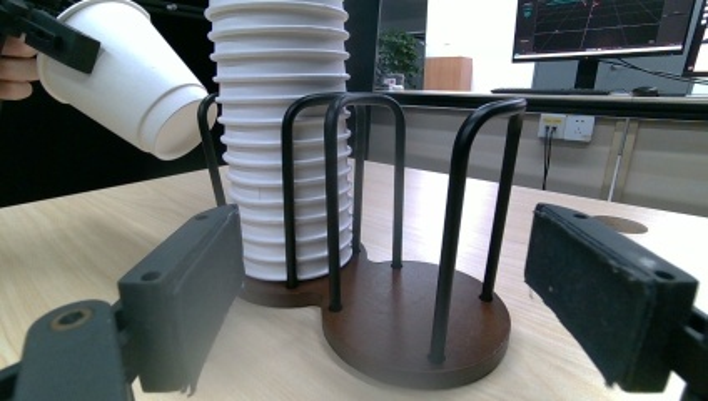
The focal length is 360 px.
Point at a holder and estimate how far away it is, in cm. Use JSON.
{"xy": [409, 326], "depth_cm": 19.3}
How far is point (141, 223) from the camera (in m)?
0.369
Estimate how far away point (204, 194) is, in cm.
46.5
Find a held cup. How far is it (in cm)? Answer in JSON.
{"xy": [126, 76], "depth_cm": 23.6}
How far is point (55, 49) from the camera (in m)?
0.227
